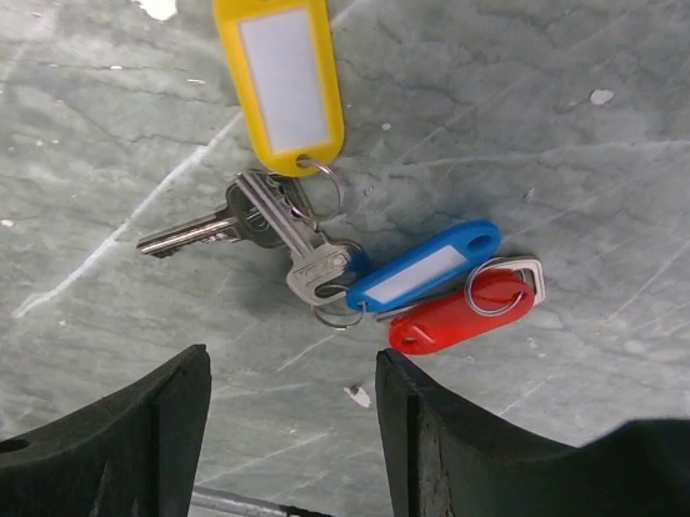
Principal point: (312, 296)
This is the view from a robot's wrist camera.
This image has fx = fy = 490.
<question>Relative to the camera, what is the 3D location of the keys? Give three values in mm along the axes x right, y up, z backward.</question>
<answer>(-9, 18, -137)</answer>
